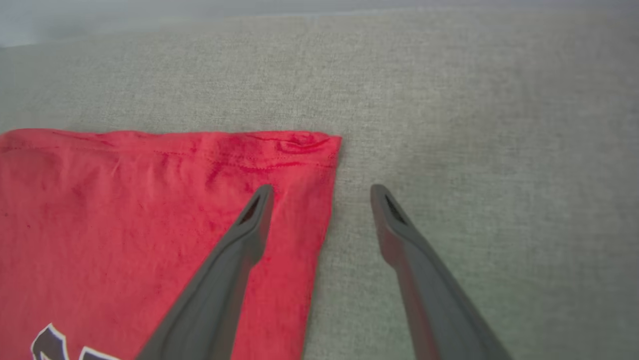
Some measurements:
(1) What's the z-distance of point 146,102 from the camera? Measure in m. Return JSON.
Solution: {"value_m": 0.181}
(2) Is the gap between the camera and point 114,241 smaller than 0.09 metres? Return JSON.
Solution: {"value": false}
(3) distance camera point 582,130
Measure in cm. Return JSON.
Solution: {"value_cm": 12.6}
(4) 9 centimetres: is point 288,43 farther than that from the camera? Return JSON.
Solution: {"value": true}
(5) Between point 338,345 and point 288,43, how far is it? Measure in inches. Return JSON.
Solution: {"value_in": 7.6}
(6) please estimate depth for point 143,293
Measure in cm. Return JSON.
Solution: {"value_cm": 14.4}
